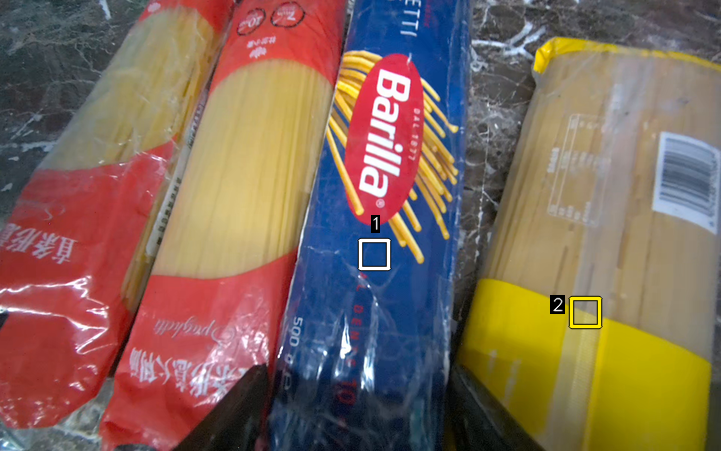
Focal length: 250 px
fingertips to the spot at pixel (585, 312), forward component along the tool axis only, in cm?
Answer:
~1.0 cm.
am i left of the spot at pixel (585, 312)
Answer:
Yes.
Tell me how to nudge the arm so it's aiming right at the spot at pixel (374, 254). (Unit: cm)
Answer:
Right by 0.8 cm, up by 3.8 cm.
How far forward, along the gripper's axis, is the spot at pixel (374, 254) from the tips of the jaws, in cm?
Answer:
~1.9 cm.
